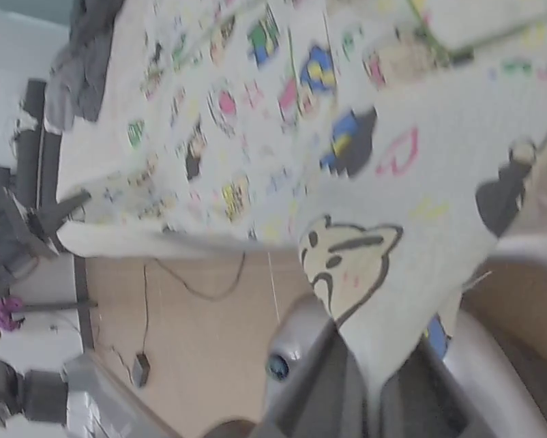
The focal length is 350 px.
Verify: the spot at pixel 187,104 has smaller depth from the camera than the spot at pixel 194,305.

Yes.

At what distance from the camera does the spot at pixel 475,13 appear? Give it in centimetres. Round it. Reply in plain English.

Looks like 13 centimeters.

the depth at the spot at pixel 214,167? Give it in centimetres. Round it. Reply in plain English.

35 centimeters from the camera.

Is the spot at pixel 263,56 or is the spot at pixel 200,51 the farther one from the camera? Reply in plain English.

The spot at pixel 200,51, I'd say.

From where this photo was taken, how far away is the spot at pixel 117,296? Give it in centimetres. Round it. Reply in plain English.

Approximately 207 centimeters.

What is the true 3D distance from the spot at pixel 200,51 to the spot at pixel 475,13? Give it in centimetres. Round it. Reply in plain English.

31 centimeters

Find the real distance, not the image one, between the spot at pixel 214,167 and the spot at pixel 194,305. Give it in centimetres. Round it. Reply in plain English.

Just about 108 centimeters.

